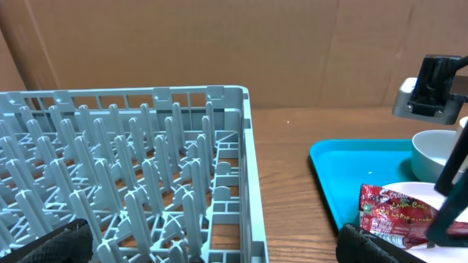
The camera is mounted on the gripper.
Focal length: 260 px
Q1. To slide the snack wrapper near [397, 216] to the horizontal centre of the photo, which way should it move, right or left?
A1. left

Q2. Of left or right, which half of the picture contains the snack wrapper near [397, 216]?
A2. right

